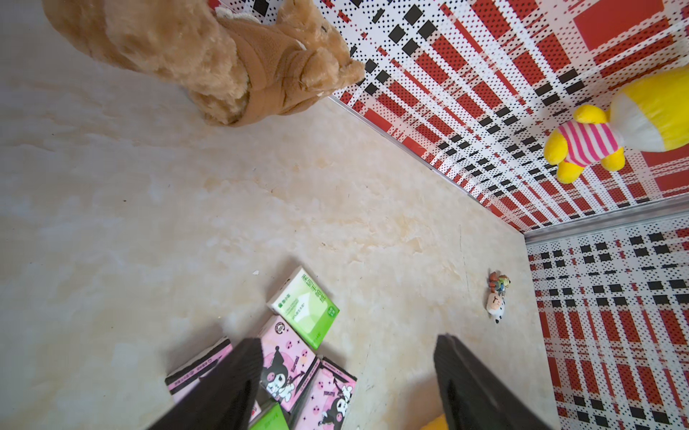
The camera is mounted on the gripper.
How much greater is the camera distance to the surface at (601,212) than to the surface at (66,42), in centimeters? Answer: 45.7
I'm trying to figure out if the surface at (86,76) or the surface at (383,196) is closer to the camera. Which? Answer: surface at (86,76)
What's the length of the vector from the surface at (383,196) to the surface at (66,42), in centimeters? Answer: 43.3
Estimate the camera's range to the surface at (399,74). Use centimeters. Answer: 44.8
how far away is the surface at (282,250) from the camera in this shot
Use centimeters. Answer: 31.4
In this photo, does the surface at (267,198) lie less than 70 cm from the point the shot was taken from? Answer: Yes.
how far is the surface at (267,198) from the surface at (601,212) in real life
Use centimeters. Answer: 92.9
